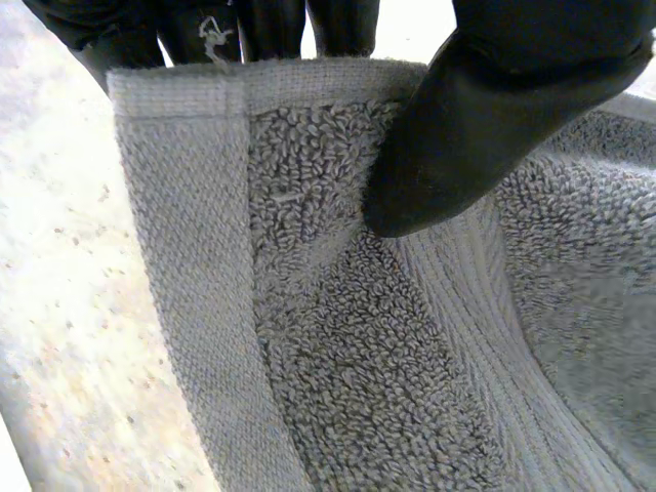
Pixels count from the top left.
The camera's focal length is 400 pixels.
Prompt: what depth is pixel <1, 111> at
Round it. Don't use digits.
Response: ninety-nine centimetres

Prompt: Out of pixel <0, 358> and pixel <8, 134>, which is closer in?
Response: pixel <0, 358>

Prompt: So how far is pixel <0, 358> from pixel <1, 111>? Round it. Don't use digits.
Response: sixty-four centimetres

